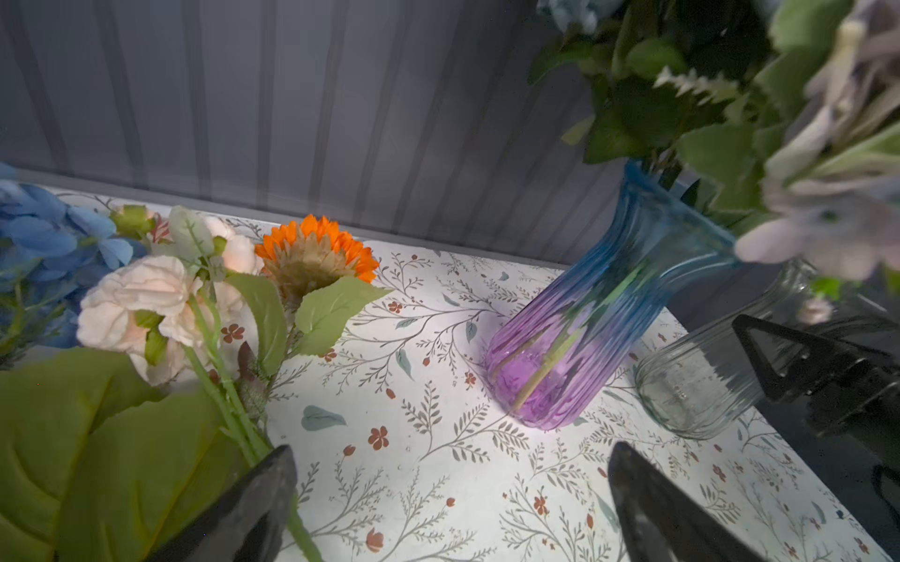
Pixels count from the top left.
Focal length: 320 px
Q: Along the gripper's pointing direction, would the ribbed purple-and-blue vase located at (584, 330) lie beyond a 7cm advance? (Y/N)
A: Y
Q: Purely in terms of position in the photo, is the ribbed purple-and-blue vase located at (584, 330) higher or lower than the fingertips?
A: Higher
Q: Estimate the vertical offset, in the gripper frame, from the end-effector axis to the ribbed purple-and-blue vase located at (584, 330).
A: 6.1cm down
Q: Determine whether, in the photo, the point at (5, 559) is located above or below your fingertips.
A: Below
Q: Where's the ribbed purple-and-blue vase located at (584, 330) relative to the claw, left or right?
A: Right
